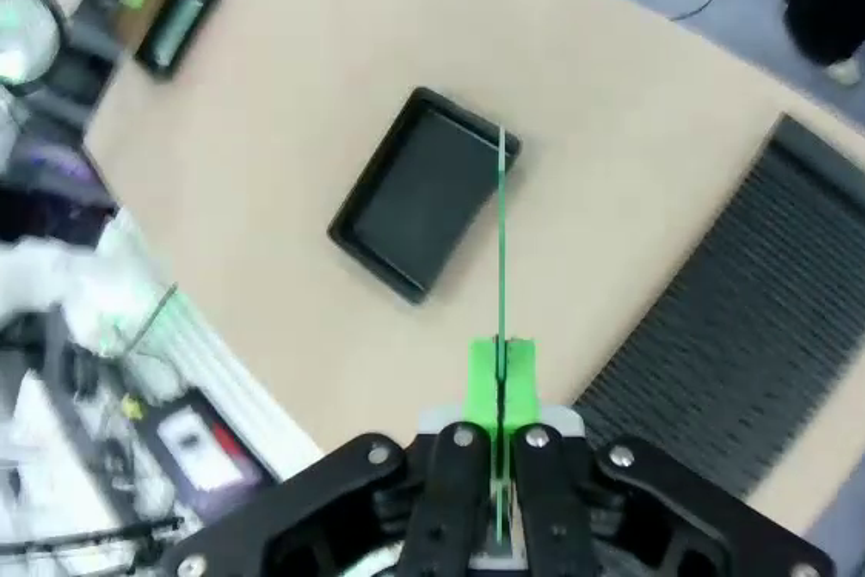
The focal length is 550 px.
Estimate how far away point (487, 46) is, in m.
0.584
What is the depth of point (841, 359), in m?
0.395
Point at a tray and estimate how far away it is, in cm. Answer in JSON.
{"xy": [425, 183], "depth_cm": 57.6}
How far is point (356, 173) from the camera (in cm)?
60.9
